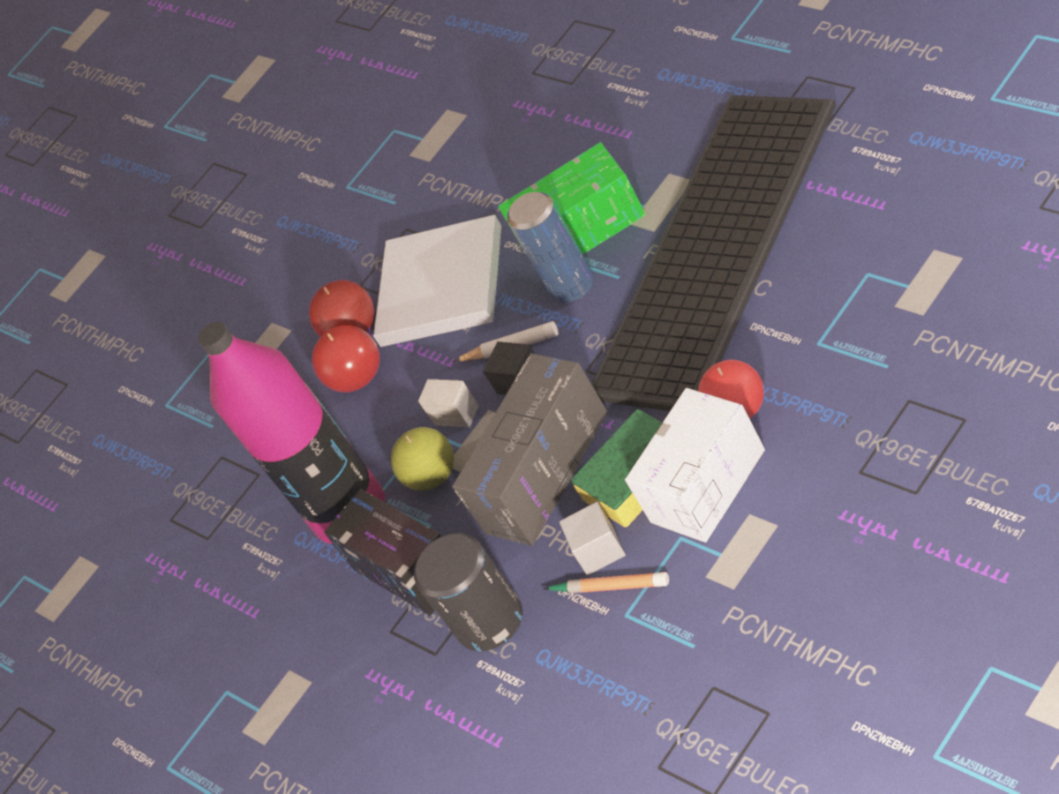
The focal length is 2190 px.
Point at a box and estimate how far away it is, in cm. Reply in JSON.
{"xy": [439, 280], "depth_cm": 250.5}
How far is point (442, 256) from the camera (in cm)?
252.8
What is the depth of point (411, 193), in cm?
264.9
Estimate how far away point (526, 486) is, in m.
2.212
